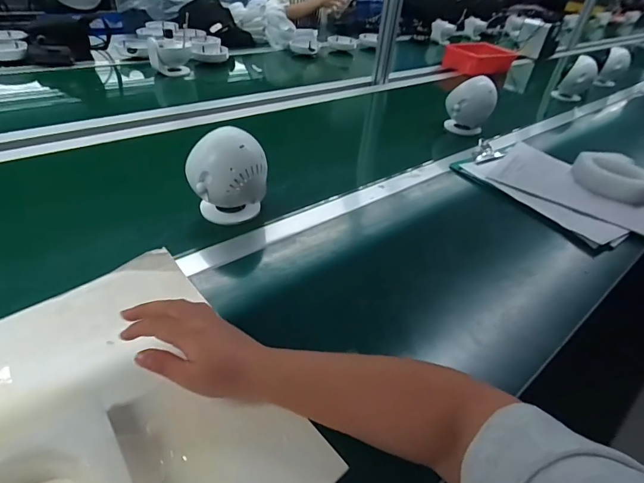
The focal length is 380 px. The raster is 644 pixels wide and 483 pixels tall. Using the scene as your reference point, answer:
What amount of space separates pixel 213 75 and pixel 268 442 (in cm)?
137.8

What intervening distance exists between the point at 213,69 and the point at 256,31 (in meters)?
0.238

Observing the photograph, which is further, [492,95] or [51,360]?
[492,95]

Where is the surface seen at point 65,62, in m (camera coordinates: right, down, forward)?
(-0.713, -0.498, 1.063)

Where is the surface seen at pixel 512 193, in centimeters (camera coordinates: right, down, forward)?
(35.3, -8.9, 70.9)

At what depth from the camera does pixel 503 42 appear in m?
2.320

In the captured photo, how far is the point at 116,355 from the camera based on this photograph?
392mm

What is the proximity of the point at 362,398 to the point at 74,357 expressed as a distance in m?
0.293

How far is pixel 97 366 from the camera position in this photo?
0.382 meters

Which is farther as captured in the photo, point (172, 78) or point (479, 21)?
point (479, 21)

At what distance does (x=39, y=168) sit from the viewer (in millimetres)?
853

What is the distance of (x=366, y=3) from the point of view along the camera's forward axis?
77.66 inches

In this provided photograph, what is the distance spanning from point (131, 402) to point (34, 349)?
5.23 inches

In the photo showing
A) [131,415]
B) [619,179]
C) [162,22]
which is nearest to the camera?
[131,415]

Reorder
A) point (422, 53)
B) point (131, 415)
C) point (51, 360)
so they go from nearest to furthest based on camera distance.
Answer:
1. point (131, 415)
2. point (51, 360)
3. point (422, 53)

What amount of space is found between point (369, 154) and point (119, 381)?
1207 millimetres

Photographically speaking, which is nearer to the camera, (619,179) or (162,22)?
(619,179)

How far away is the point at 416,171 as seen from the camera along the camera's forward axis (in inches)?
30.57

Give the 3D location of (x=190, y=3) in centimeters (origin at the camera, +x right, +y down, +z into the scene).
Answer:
(-49.5, -89.3, 143.7)

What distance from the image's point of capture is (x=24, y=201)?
0.856 meters

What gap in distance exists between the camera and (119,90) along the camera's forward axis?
4.120 feet

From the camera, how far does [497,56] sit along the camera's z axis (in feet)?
4.748

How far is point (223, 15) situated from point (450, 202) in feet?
4.055
